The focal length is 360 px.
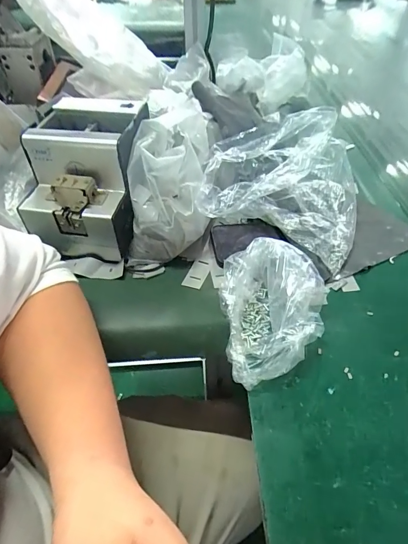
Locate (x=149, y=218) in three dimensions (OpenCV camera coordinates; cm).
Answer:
(-6.6, -6.6, 44.0)

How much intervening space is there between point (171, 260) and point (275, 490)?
0.28 metres

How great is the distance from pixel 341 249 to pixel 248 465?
1.031 feet

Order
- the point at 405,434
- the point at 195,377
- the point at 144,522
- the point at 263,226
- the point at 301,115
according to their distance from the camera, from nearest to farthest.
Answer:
the point at 144,522 → the point at 405,434 → the point at 301,115 → the point at 263,226 → the point at 195,377

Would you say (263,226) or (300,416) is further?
(263,226)

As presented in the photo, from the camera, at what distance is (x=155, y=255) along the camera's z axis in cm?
46.7

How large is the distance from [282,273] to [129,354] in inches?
7.78

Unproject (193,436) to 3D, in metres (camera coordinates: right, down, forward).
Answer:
(-0.014, 0.215, 0.470)

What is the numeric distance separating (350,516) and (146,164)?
1.291ft

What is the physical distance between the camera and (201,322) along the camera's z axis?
41.9 cm

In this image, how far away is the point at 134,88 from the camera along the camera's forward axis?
59.4cm

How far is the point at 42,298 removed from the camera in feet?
1.06

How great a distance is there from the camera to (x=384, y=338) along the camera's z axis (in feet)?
1.32

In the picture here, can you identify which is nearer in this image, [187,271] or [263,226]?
[187,271]

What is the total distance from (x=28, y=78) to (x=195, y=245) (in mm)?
398

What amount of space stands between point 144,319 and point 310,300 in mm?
199

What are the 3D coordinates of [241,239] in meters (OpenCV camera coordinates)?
(0.059, -0.052, 0.565)

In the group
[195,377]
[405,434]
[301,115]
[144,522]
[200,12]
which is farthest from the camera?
[195,377]

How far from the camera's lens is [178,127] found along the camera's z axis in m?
0.46

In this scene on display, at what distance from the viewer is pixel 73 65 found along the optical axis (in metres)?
0.64

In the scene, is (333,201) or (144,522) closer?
(144,522)

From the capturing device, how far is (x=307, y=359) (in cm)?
38.7

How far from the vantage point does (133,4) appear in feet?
5.74
